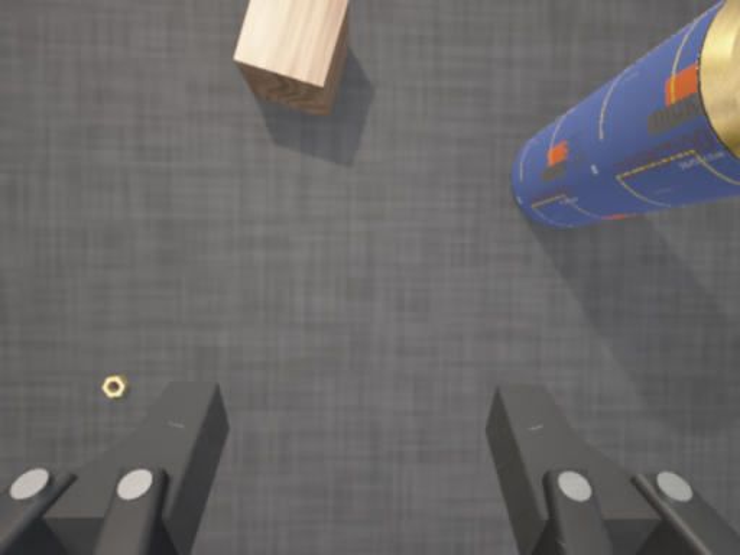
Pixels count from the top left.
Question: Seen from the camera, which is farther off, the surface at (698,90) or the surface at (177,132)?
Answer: the surface at (177,132)

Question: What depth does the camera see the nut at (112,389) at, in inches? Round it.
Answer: 9 in

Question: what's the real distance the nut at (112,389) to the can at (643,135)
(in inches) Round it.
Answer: 10 in

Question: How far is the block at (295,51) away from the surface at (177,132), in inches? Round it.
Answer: 3 in

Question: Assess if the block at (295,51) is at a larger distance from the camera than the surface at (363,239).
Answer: no

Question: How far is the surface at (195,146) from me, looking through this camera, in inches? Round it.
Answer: 9 in

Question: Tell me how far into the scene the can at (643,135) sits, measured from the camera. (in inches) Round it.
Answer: 5 in

